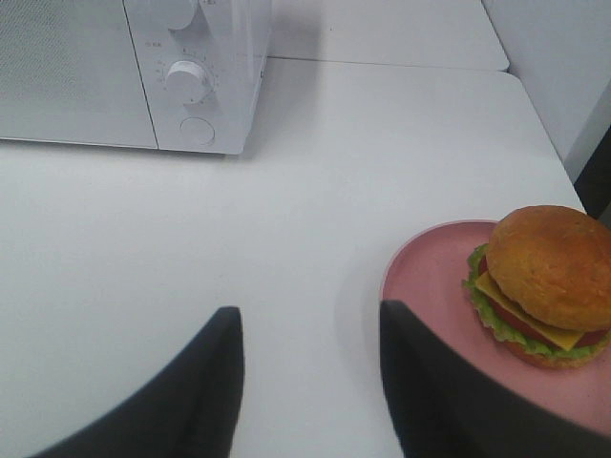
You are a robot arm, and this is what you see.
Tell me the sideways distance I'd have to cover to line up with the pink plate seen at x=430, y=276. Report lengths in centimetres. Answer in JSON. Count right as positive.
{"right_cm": 11.7}
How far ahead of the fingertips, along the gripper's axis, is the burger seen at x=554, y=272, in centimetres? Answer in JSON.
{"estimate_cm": 18.7}
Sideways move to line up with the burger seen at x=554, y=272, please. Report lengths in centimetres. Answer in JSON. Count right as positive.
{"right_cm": 17.3}
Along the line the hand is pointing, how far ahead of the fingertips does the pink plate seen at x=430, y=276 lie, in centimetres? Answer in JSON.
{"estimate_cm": 27.9}
